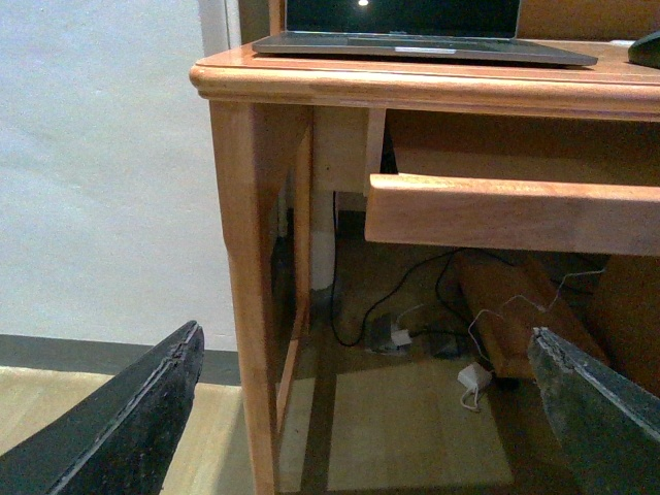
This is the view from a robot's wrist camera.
pixel column 158, row 218 observed depth	71.8 cm
spatial distance pixel column 95, row 462 to the white wall at column 98, row 166	72.4 cm
pixel column 417, row 211 observed depth	27.9 cm
